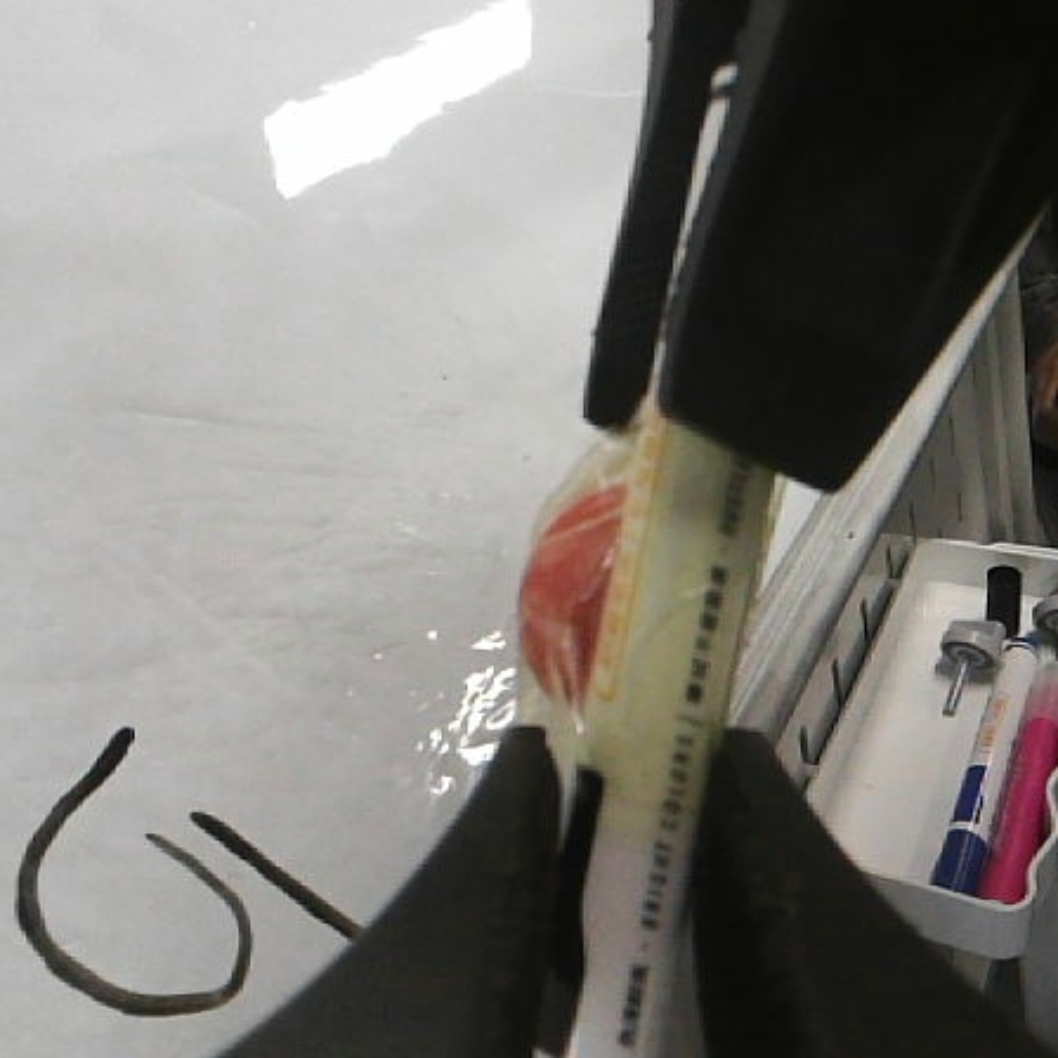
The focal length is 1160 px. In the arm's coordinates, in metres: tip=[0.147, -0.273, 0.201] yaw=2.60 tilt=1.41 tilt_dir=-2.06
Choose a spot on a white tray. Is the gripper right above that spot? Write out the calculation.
White tray: at (919, 898)
Spot straight below the gripper: (632, 815)
Gap right in the image ≈ 0.038 m
Gap up in the image ≈ 0.192 m, after correcting for the viewing angle (in raw pixels, the point is below the landing spot)
Image right, in the arm's axes = (cos(yaw), sin(yaw)) = (cos(2.60), sin(2.60)) = (-0.857, 0.516)
Image up, in the arm's axes = (-sin(yaw), cos(yaw)) = (-0.516, -0.857)
Move = gap right × image right + gap up × image up = 0.038 × (-0.857, 0.516) + 0.192 × (-0.516, -0.857) = (-0.132, -0.145) m
Goal = tip + move = (0.147, -0.273) + (-0.132, -0.145) = (0.015, -0.418) m
Distance to move = √((-0.132)² + (-0.145)²) = 0.196 m
Lined up (within 0.02 m)? 0.196 ≥ 0.02, so no
